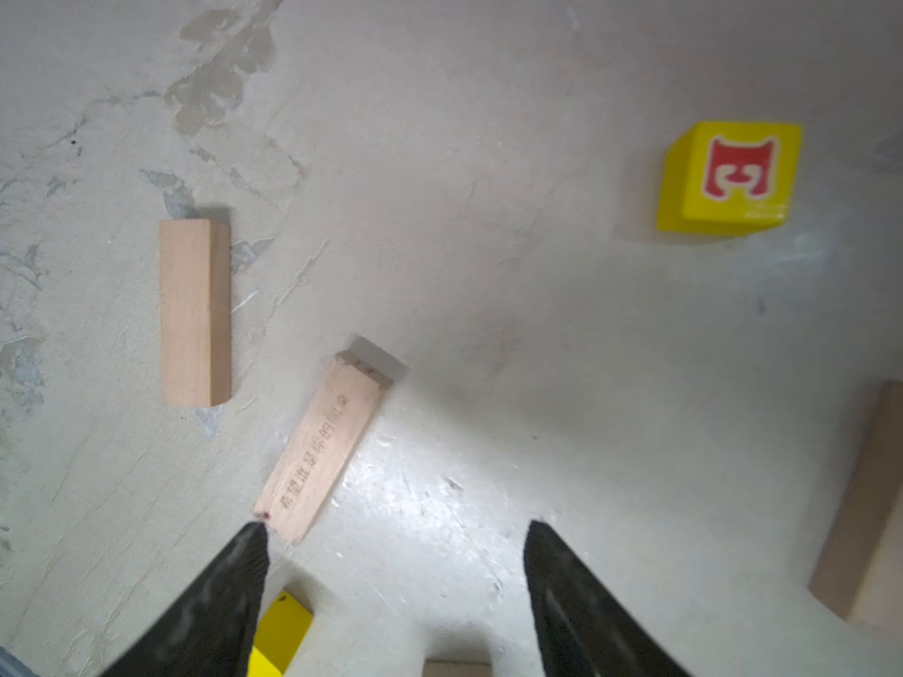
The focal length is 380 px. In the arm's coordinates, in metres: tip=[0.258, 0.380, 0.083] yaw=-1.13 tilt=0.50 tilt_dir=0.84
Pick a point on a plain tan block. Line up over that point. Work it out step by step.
Plain tan block: pixel (195, 314)
Spot straight below the gripper: (426, 458)
Offset right in the picture ≈ -0.098 m
Offset up in the picture ≈ 0.058 m
Picture right, in the arm's axes = (cos(yaw), sin(yaw)) = (cos(-1.13), sin(-1.13)) = (0.427, -0.904)
Picture up, in the arm's axes = (-sin(yaw), cos(yaw)) = (0.904, 0.427)
Move = offset right × picture right + offset up × picture up = -0.098 × (0.427, -0.904) + 0.058 × (0.904, 0.427) = (0.011, 0.113) m
New position = tip + move = (0.258, 0.380) + (0.011, 0.113) = (0.269, 0.493) m
Distance to move = √(0.011² + 0.113²) = 0.114 m
Lined up before the move (within 0.02 m)? 0.114 ≥ 0.02, so no
